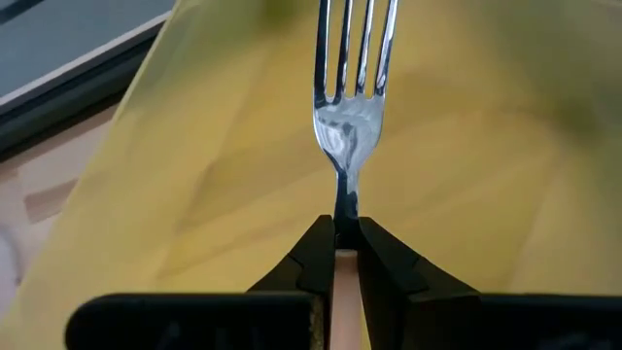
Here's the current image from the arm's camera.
point <309, 98> camera distance: 17.2cm
camera depth of point <328, 97>: 9.5cm
point <481, 187> behind point <391, 273> (depth): 8.5cm
point <309, 26> z distance from camera: 17.7cm
measured depth of point <158, 96>: 18.8cm
point <438, 80> camera depth: 16.3cm
straight-line distance point <328, 97> to point <309, 98>: 7.9cm
direct distance point <481, 187>–point <158, 96>: 18.6cm
